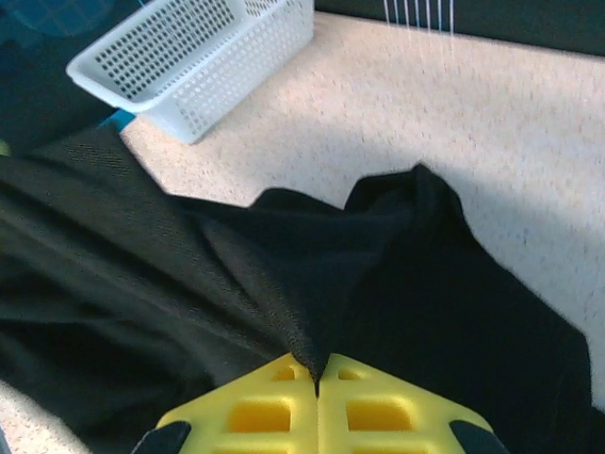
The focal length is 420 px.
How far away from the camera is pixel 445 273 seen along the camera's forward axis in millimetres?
347

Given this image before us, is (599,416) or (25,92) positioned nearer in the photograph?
(599,416)

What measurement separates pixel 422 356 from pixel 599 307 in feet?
0.494

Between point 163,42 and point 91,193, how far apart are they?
0.697 meters

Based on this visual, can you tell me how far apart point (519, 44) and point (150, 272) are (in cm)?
57.1

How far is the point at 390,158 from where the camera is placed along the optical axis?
46.8 cm

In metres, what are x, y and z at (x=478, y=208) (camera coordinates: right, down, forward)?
(0.169, -0.018, 0.396)

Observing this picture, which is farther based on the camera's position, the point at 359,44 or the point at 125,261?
the point at 359,44

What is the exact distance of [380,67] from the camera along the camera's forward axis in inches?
22.47

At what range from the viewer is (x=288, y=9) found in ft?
1.872

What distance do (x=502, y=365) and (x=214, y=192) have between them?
370mm

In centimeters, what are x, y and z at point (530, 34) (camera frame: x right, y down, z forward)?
(28.0, -23.6, 49.6)

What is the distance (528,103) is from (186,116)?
414 mm

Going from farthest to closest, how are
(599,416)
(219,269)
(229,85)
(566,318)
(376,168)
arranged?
(229,85) → (376,168) → (566,318) → (599,416) → (219,269)

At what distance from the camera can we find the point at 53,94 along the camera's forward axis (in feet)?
2.182

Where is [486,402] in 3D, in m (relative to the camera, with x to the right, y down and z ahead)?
(0.119, 0.114, 0.267)

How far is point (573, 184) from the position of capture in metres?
0.379

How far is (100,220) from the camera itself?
0.342 ft

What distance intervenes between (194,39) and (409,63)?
39.3 cm

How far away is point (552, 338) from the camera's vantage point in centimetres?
29.9

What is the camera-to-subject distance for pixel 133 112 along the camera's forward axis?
1.626ft

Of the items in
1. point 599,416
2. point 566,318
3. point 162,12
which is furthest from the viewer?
point 162,12

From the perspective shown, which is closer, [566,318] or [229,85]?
[566,318]
